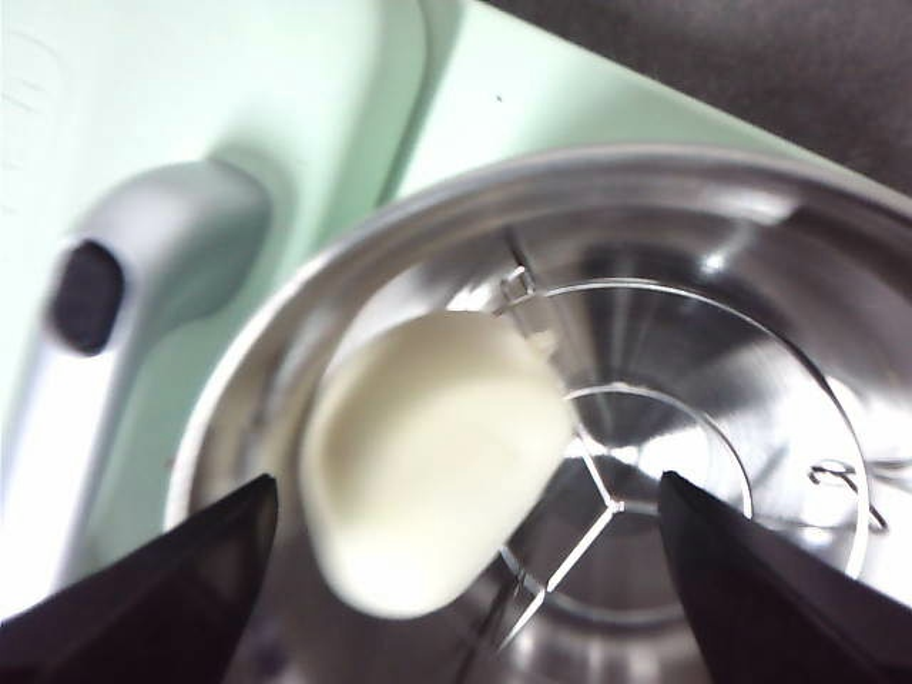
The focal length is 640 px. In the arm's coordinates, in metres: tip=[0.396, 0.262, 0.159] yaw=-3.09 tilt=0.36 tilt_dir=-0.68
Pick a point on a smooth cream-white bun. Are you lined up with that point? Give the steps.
Smooth cream-white bun: pixel (428, 458)
Going straight down, the gripper lands at: (477, 487)
Error right in the picture: about -0.009 m
Error up in the picture: about 0.006 m
Picture right, in the arm's axes = (cos(yaw), sin(yaw)) = (cos(-3.09), sin(-3.09)) = (-0.999, -0.052)
Picture up, in the arm's axes = (-sin(yaw), cos(yaw)) = (0.052, -0.999)
Move = error right * picture right + error up * picture up = -0.009 * (-0.999, -0.052) + 0.006 * (0.052, -0.999) = (0.009, -0.006) m
Goal = tip + move = (0.396, 0.262) + (0.009, -0.006) = (0.405, 0.256) m
Length of the move = sqrt(0.009^2 + (-0.006)^2) = 0.011 m
Lined up (within 0.02 m)? 0.011 < 0.02, so yes
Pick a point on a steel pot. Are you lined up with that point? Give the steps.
Steel pot: pixel (713, 178)
Going straight down, the gripper lands at: (477, 487)
Error right in the picture: about 0.040 m
Error up in the picture: about 0.060 m
Picture right, in the arm's axes = (cos(yaw), sin(yaw)) = (cos(-3.09), sin(-3.09)) = (-0.999, -0.052)
Picture up, in the arm's axes = (-sin(yaw), cos(yaw)) = (0.052, -0.999)
Move = error right * picture right + error up * picture up = 0.040 * (-0.999, -0.052) + 0.060 * (0.052, -0.999) = (-0.037, -0.062) m
Goal = tip + move = (0.396, 0.262) + (-0.037, -0.062) = (0.359, 0.200) m
Length of the move = sqrt((-0.037)^2 + (-0.062)^2) = 0.072 m
Lined up (within 0.02 m)? 0.072 >= 0.02, so no
